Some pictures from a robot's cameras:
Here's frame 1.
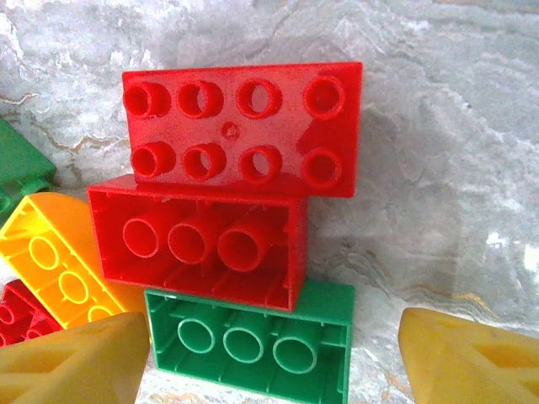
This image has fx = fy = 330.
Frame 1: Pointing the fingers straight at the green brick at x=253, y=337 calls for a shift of 7 mm left and 12 mm down.
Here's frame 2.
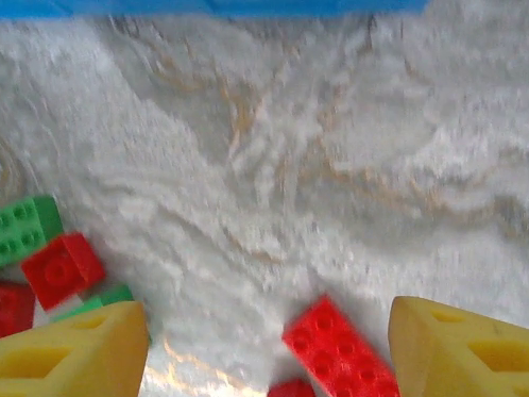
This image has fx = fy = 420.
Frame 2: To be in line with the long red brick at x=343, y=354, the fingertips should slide 39 mm right.
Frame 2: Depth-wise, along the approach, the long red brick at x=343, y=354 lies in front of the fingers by 77 mm.
